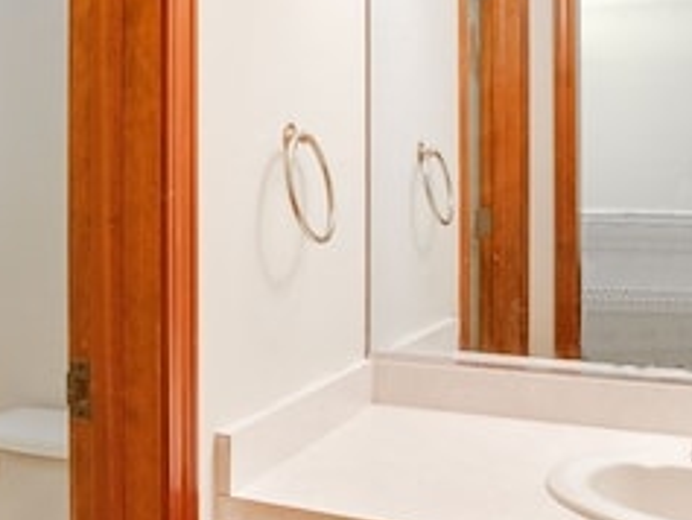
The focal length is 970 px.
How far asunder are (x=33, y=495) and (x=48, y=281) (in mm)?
476

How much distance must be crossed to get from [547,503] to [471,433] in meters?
0.34

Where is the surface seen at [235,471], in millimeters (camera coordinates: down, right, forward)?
(257, -136, 1154)

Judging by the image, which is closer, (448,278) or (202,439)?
(202,439)

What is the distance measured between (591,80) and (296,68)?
1.71 ft

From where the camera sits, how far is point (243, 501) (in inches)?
44.8

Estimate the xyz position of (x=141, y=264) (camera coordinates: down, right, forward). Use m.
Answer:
(0.01, -0.22, 1.04)

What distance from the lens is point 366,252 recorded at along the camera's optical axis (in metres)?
1.67

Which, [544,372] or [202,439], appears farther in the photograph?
[544,372]

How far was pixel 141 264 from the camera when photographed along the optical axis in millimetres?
1044

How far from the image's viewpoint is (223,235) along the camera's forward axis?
1.16 m

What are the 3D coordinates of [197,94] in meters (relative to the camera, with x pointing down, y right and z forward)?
(-0.18, -0.17, 1.09)

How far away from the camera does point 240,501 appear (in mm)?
1138

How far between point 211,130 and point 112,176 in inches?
5.4

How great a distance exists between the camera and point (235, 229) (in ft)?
3.92

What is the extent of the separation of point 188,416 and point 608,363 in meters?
0.77

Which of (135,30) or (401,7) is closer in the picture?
(135,30)

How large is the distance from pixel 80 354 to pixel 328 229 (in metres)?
0.52

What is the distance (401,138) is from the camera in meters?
1.70

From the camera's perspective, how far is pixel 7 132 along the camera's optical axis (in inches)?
80.6

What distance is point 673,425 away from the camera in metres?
1.50
